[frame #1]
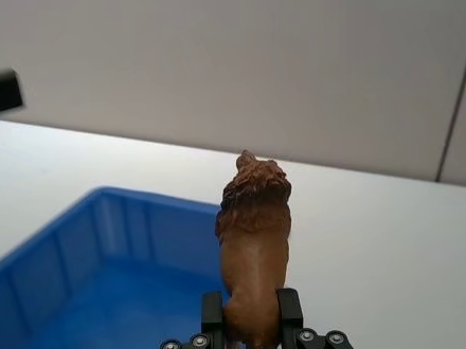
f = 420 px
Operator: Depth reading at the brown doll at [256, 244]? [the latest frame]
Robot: About 0.164 m.
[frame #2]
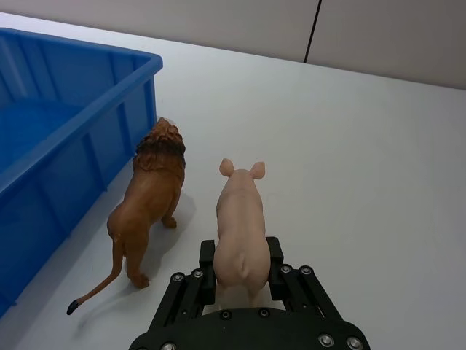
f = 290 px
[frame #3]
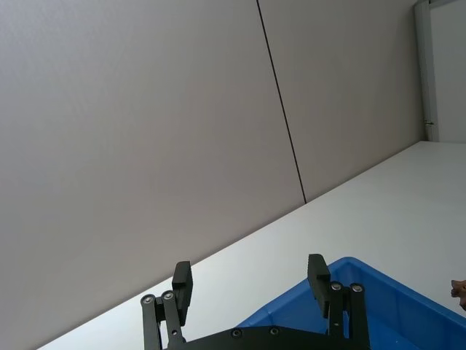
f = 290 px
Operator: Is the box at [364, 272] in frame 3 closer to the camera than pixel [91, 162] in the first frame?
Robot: Yep.
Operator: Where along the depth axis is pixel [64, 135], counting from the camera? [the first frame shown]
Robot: About 0.664 m.
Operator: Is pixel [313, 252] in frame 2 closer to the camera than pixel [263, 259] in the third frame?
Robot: Yep.
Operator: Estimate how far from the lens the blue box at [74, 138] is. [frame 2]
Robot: About 0.172 m.
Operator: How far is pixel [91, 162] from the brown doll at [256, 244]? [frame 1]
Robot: About 0.465 m.
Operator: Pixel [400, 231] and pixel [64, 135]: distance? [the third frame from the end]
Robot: About 0.514 m.
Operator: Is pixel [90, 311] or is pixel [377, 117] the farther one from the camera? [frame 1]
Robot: Pixel [377, 117].
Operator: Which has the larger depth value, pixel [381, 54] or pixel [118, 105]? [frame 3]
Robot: Pixel [381, 54].
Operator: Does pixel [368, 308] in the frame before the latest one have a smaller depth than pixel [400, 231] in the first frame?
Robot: Yep.
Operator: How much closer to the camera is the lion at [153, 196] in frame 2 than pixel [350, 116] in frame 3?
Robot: 0.508 m.
